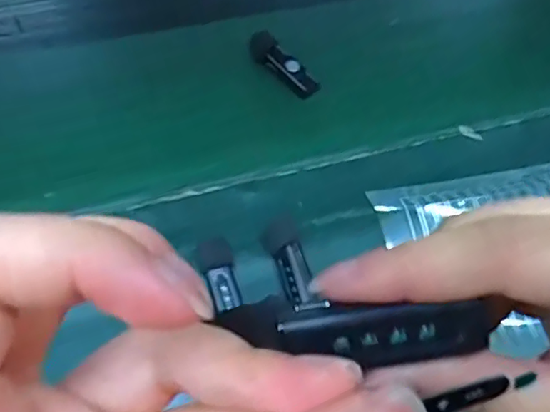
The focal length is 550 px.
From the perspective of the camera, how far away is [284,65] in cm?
41.0

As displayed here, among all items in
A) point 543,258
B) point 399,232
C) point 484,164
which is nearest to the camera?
point 543,258

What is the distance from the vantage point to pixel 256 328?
11.7 centimetres

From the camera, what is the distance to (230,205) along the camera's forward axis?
35.6 centimetres

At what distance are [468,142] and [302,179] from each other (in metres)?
0.119

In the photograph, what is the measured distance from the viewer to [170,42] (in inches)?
19.98

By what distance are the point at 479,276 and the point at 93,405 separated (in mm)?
79

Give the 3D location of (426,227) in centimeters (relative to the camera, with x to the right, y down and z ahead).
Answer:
(9.2, 1.3, 33.6)

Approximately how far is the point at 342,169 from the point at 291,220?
0.197ft

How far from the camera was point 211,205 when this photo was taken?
357mm

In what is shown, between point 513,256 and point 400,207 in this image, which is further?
point 400,207

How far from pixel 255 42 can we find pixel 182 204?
0.143 m

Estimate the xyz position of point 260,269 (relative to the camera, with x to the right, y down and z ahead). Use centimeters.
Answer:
(-0.9, 3.9, 33.6)

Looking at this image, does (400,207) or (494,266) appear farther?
(400,207)

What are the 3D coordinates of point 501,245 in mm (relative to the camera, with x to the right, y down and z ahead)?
(45, 8, 109)

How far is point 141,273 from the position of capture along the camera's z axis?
80 mm

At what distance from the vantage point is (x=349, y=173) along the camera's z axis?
377 millimetres

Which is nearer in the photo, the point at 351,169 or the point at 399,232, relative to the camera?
the point at 399,232

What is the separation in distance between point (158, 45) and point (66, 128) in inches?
4.60

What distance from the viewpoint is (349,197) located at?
35.9 centimetres

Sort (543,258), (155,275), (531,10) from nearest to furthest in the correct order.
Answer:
(155,275), (543,258), (531,10)

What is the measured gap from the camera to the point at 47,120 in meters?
0.437

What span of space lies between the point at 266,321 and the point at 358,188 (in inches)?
10.01
